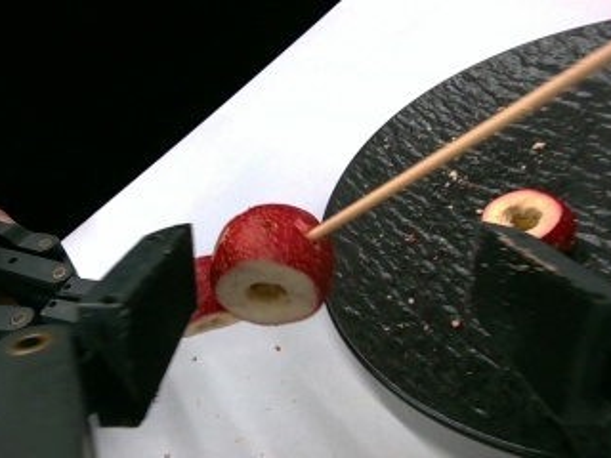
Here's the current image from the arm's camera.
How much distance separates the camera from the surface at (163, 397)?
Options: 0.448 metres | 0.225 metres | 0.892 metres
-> 0.225 metres
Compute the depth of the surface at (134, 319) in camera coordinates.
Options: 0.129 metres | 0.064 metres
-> 0.064 metres
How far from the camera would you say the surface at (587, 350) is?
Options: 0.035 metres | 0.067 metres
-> 0.067 metres
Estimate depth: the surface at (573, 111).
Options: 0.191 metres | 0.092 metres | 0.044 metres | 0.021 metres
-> 0.191 metres
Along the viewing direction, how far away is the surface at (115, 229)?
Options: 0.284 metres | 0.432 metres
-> 0.432 metres
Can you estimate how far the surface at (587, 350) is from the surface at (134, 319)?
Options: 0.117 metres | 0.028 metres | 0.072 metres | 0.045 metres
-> 0.072 metres
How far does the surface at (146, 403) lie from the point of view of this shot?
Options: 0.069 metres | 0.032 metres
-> 0.069 metres
